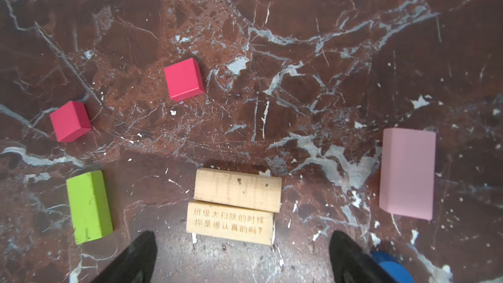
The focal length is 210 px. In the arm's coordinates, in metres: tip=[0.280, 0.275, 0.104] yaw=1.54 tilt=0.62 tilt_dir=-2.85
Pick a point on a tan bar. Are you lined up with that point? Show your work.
Tan bar: pixel (251, 191)
Where the gripper would land if it went straight down: (260, 199)
Gap right in the picture ~ -0.007 m
Gap up in the picture ~ 0.006 m
Picture right, in the arm's axes = (cos(yaw), sin(yaw)) = (cos(1.54), sin(1.54)) = (0.031, 1.000)
Picture up, in the arm's axes = (-sin(yaw), cos(yaw)) = (-1.000, 0.031)
Move = gap right * picture right + gap up * picture up = -0.007 * (0.031, 1.000) + 0.006 * (-1.000, 0.031) = (-0.006, -0.007) m
New position = tip + move = (0.280, 0.275) + (-0.006, -0.007) = (0.274, 0.268) m
Length of the move = sqrt((-0.006)**2 + (-0.007)**2) = 0.009 m
Lined up (within 0.02 m)? 0.009 < 0.02, so yes
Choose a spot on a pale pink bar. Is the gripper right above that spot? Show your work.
Pale pink bar: pixel (407, 168)
Where the gripper would land if it went straight down: (260, 199)
Gap right in the picture ~ 0.111 m
Gap up in the picture ~ 0.024 m
Picture right, in the arm's axes = (cos(yaw), sin(yaw)) = (cos(1.54), sin(1.54)) = (0.031, 1.000)
Picture up, in the arm's axes = (-sin(yaw), cos(yaw)) = (-1.000, 0.031)
Move = gap right * picture right + gap up * picture up = 0.111 * (0.031, 1.000) + 0.024 * (-1.000, 0.031) = (-0.021, 0.112) m
New position = tip + move = (0.280, 0.275) + (-0.021, 0.112) = (0.259, 0.387) m
Length of the move = sqrt((-0.021)**2 + 0.112**2) = 0.114 m
Lined up (within 0.02 m)? 0.114 >= 0.02, so no
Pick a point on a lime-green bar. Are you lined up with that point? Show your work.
Lime-green bar: pixel (86, 187)
Where the gripper would land if it went straight down: (260, 199)
Gap right in the picture ~ -0.170 m
Gap up in the picture ~ 0.005 m
Picture right, in the arm's axes = (cos(yaw), sin(yaw)) = (cos(1.54), sin(1.54)) = (0.031, 1.000)
Picture up, in the arm's axes = (-sin(yaw), cos(yaw)) = (-1.000, 0.031)
Move = gap right * picture right + gap up * picture up = -0.170 * (0.031, 1.000) + 0.005 * (-1.000, 0.031) = (-0.010, -0.170) m
New position = tip + move = (0.280, 0.275) + (-0.010, -0.170) = (0.270, 0.105) m
Length of the move = sqrt((-0.010)**2 + (-0.170)**2) = 0.170 m
Lined up (within 0.02 m)? 0.170 >= 0.02, so no
